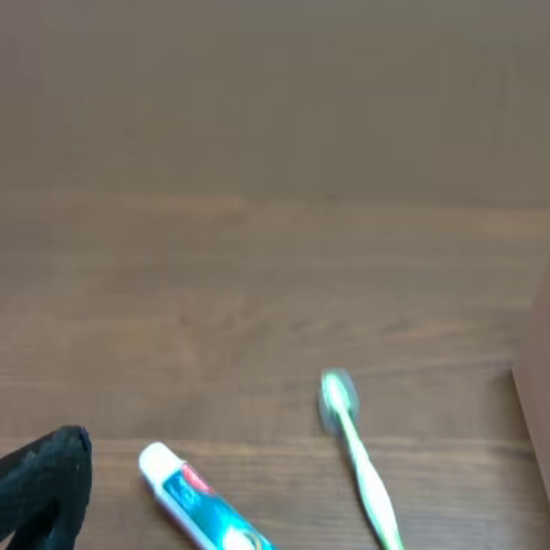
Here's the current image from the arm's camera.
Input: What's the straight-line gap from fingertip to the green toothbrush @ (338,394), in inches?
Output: 8.6 inches
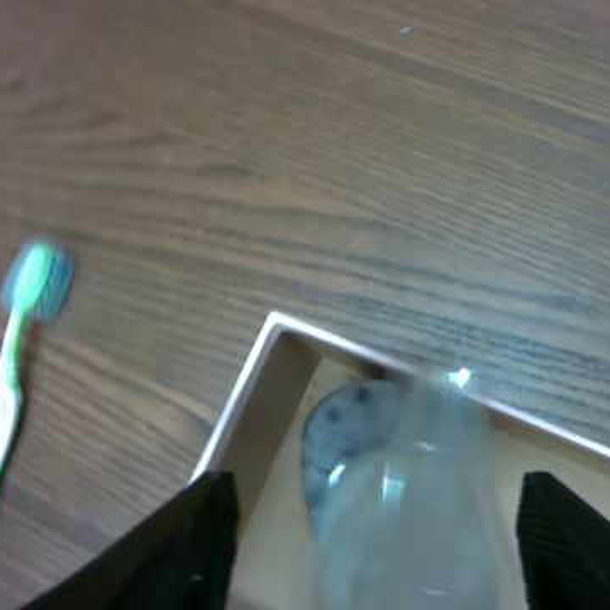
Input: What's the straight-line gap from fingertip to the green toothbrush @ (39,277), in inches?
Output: 9.3 inches
